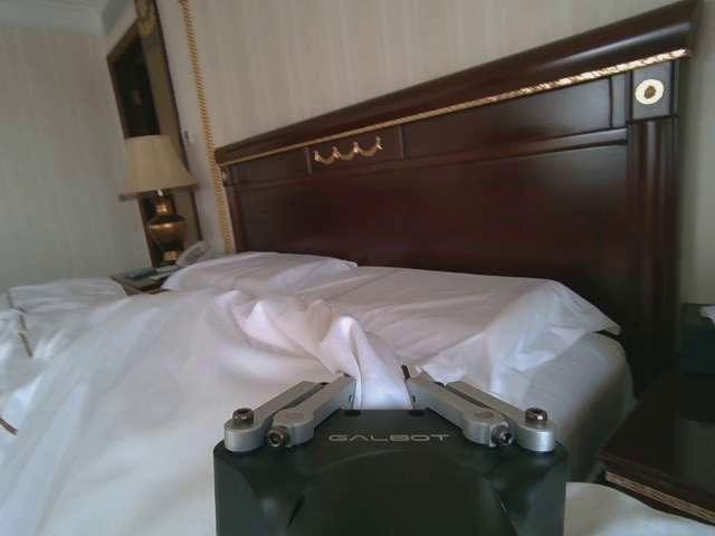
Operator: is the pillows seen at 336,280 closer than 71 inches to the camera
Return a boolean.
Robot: true
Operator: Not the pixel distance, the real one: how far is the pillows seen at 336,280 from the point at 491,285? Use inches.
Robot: around 17.4 inches
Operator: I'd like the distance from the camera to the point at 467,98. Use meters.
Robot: around 1.103 meters
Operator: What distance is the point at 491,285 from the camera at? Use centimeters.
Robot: around 99.8 centimeters
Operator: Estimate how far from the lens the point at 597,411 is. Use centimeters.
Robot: around 75.3 centimeters
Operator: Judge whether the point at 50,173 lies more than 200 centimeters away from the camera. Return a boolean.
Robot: true
